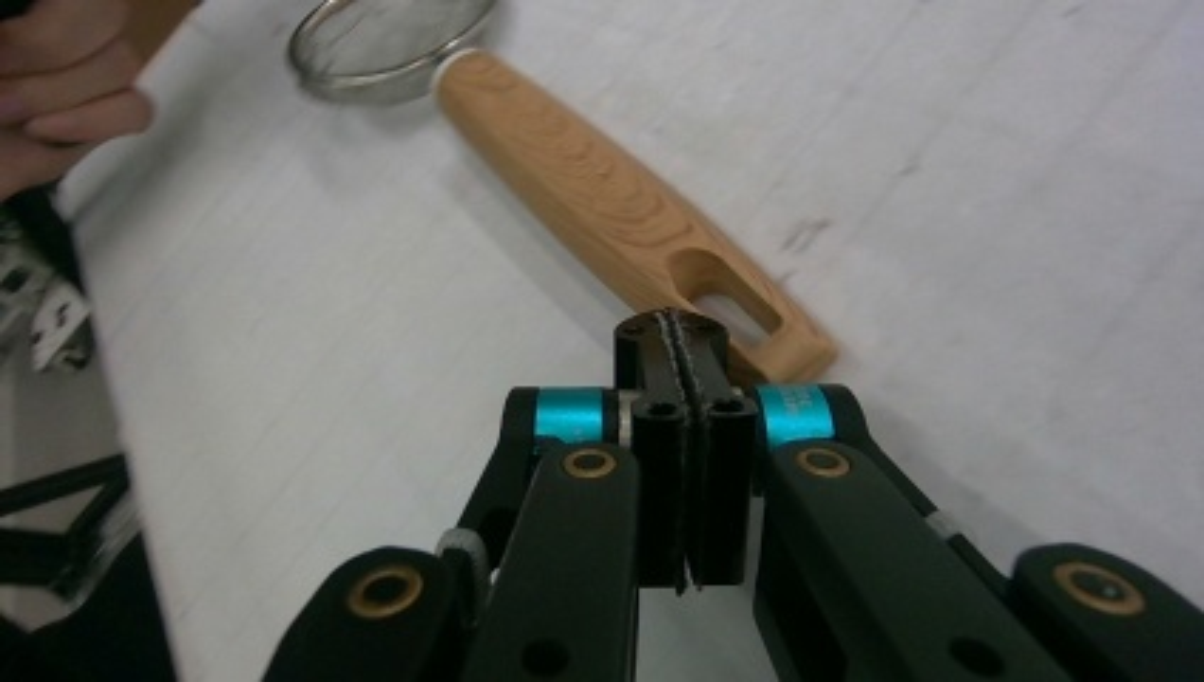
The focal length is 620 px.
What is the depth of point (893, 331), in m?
0.10
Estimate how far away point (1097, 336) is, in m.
0.09
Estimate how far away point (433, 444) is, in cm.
13.7
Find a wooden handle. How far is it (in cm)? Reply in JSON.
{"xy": [637, 234], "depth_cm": 10.6}
